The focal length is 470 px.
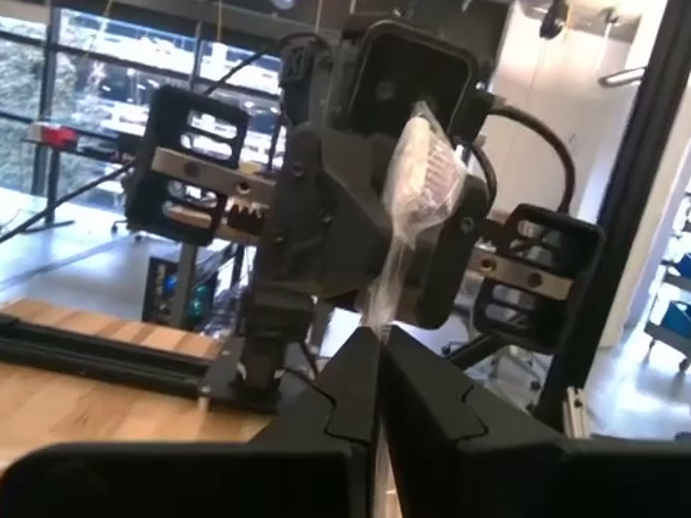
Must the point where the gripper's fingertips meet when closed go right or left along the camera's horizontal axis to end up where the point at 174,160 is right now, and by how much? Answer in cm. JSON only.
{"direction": "left", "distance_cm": 7.3}

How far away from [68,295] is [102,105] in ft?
6.839

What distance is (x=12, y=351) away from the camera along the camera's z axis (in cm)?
53.1

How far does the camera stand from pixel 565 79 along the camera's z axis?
379.6 cm

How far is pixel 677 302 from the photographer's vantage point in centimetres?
380.3

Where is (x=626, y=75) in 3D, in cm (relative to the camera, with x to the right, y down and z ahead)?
(226.5, -147.9, 376.6)

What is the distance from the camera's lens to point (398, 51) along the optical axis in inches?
7.39

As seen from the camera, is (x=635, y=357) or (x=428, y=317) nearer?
(x=428, y=317)

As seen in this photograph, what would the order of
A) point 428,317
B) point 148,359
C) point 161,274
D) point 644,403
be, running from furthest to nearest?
point 644,403, point 161,274, point 148,359, point 428,317

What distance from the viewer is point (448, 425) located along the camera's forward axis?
0.062 m

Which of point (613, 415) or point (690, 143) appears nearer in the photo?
point (613, 415)

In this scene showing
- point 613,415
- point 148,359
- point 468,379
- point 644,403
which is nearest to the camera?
point 468,379

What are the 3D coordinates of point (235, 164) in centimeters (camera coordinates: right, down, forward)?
(-4.4, -3.8, 18.6)

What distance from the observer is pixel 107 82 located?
4017 millimetres

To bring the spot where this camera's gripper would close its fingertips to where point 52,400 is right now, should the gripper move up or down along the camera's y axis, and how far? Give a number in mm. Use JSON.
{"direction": "down", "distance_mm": 129}

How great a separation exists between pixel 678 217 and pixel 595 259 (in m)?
4.536

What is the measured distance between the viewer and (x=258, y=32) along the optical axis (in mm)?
4014

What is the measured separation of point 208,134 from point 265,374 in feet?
1.340

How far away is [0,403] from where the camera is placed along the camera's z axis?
0.457 meters

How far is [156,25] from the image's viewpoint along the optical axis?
3977mm

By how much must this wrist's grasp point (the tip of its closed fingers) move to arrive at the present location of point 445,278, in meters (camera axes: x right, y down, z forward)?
(0.028, -0.013, 0.063)

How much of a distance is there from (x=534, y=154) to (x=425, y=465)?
13.812 ft

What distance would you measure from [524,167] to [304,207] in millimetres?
4099

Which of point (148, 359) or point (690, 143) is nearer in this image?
point (148, 359)

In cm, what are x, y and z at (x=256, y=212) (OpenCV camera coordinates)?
(-3.5, -1.9, 18.6)

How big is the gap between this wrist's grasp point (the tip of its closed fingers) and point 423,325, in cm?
6.9

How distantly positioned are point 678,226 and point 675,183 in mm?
373
